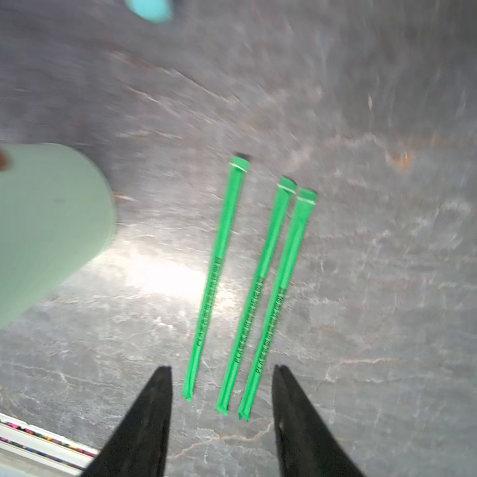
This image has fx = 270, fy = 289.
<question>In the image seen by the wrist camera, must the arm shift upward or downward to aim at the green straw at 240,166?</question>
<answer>Up.</answer>
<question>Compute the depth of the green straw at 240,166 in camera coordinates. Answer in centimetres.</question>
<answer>21.3 cm.</answer>
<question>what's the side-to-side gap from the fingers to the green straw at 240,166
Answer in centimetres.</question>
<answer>1.5 cm to the right.</answer>
